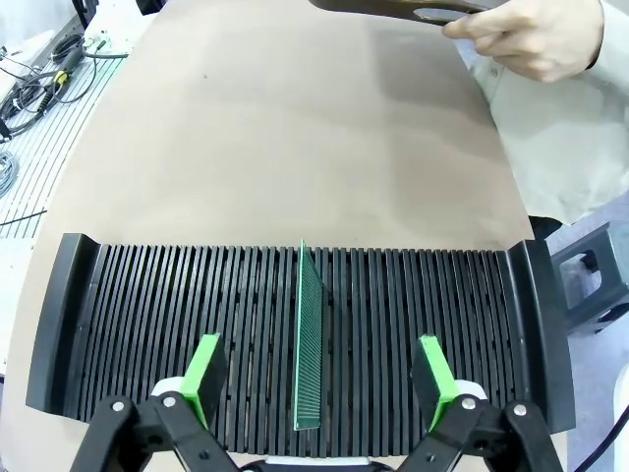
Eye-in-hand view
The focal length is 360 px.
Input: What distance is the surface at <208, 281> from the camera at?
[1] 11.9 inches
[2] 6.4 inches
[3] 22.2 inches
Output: 1
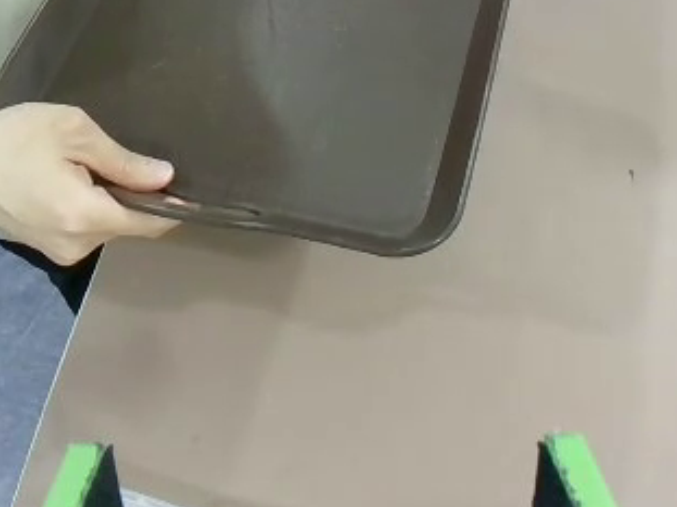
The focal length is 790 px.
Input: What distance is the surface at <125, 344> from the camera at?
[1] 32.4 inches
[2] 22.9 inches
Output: 2
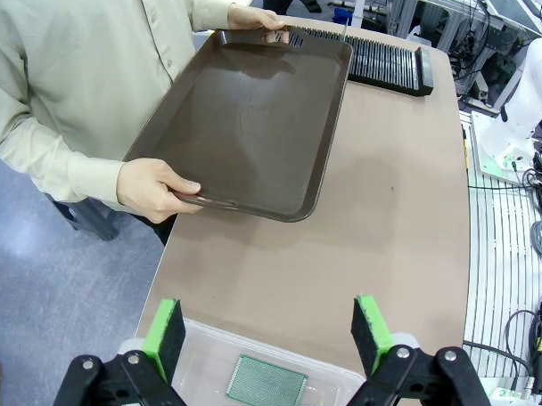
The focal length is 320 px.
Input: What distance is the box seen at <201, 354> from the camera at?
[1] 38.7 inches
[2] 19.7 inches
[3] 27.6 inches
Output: 2
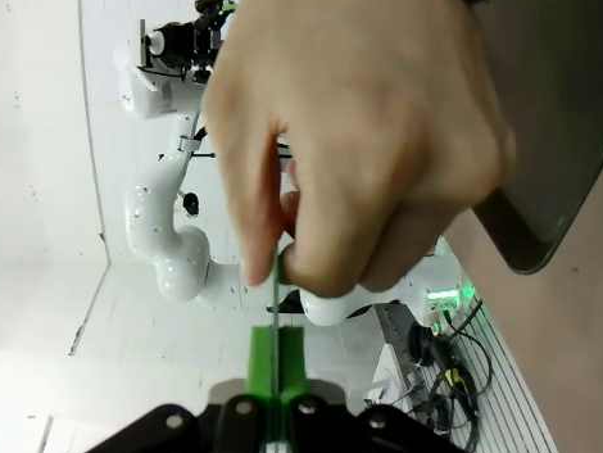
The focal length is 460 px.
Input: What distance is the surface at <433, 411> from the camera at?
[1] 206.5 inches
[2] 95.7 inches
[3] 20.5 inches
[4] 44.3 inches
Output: 4
